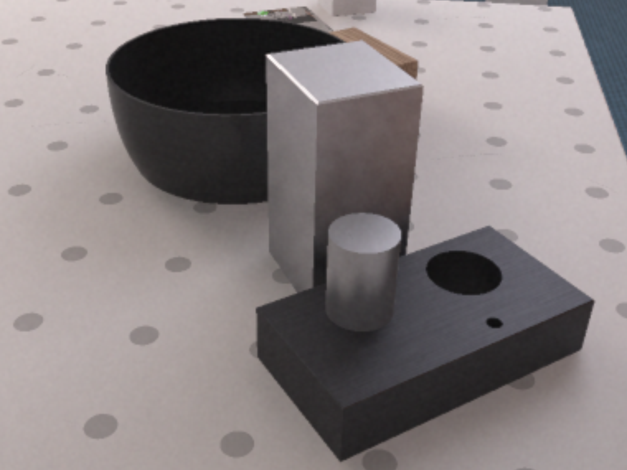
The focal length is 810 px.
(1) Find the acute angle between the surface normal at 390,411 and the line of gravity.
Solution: 90 deg
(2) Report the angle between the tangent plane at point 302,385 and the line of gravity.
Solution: 0 deg
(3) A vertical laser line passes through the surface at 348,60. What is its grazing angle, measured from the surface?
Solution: 90 deg
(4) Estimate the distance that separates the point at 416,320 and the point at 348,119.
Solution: 0.077 metres
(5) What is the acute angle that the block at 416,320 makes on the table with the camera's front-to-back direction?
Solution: 58 deg
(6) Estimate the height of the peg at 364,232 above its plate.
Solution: 0.034 metres
